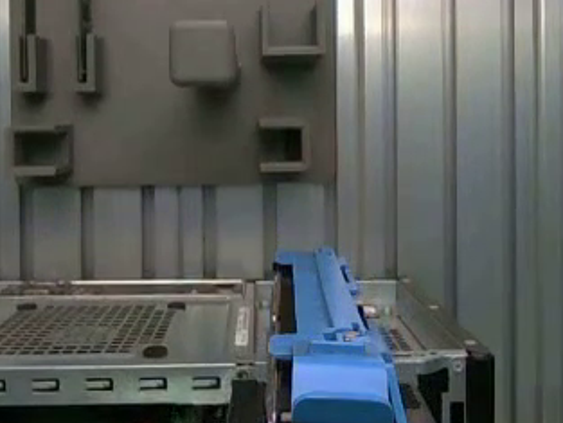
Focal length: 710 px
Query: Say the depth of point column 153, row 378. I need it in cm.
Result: Approx. 30.0 cm.
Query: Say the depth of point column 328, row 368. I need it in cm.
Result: Approx. 13.4 cm.
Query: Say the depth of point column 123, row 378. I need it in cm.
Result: Approx. 30.0 cm.
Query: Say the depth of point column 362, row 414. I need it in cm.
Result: Approx. 12.5 cm.
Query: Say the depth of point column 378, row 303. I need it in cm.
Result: Approx. 45.6 cm.
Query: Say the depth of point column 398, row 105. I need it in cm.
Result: Approx. 46.0 cm.
